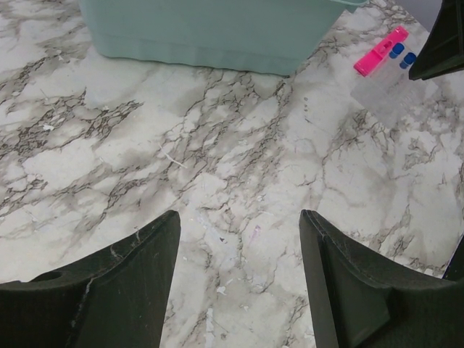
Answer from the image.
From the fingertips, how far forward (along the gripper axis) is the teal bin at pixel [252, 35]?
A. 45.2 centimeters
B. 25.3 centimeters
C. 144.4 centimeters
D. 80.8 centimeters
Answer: B.
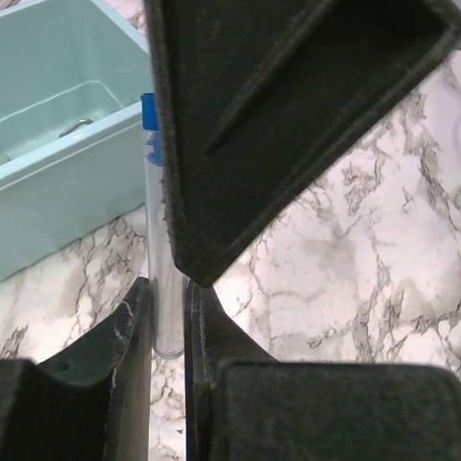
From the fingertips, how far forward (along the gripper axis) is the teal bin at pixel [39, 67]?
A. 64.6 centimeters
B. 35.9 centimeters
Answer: B.
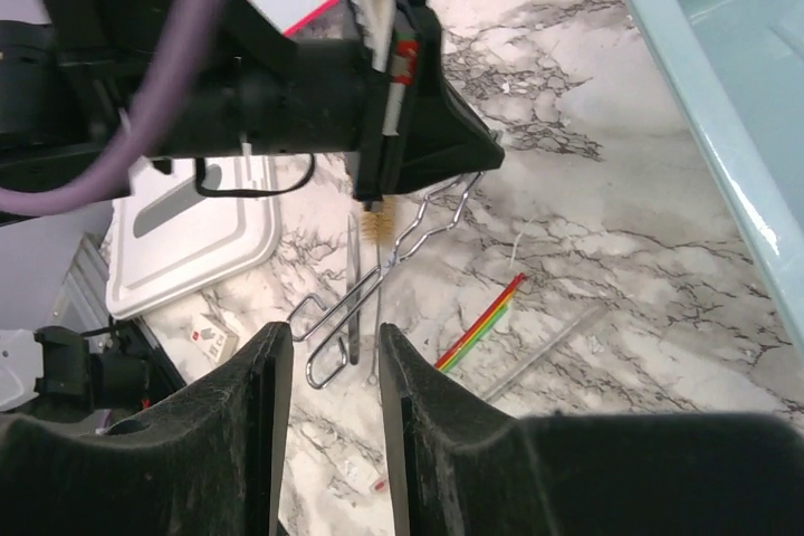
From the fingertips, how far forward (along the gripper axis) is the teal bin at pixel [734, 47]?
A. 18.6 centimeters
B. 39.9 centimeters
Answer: A.
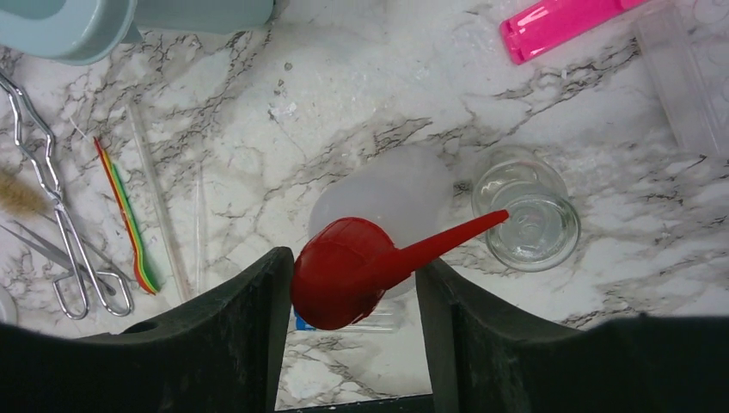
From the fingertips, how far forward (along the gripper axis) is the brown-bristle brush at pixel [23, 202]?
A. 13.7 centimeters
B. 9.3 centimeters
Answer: A.
